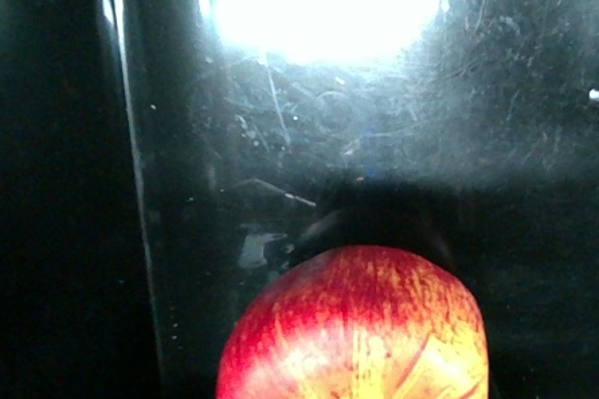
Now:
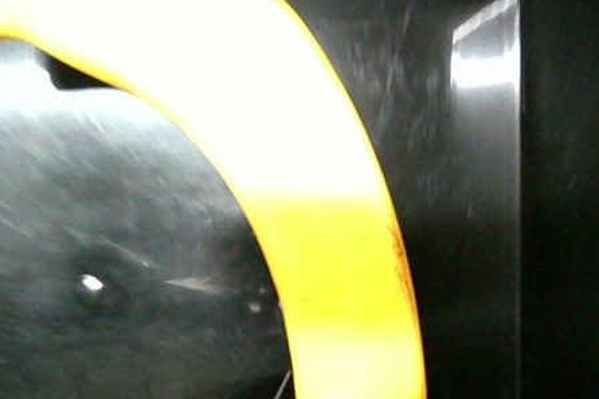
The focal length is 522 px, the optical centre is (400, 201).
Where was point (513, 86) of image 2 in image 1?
out of view
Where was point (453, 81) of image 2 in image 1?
out of view
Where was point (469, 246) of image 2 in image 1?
out of view
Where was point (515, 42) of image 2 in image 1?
out of view
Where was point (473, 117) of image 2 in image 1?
out of view
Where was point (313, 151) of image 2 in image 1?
out of view
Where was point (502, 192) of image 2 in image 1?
out of view
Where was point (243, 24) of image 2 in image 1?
out of view
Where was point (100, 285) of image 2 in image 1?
out of view
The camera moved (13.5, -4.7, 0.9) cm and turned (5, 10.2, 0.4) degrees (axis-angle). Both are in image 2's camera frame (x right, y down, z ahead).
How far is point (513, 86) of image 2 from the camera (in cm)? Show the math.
Match in image 1: out of view, so can't triangulate
Depth by eye ≈ 19.3 cm
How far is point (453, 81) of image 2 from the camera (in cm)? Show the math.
Match in image 1: out of view, so can't triangulate
Depth by eye ≈ 18.7 cm
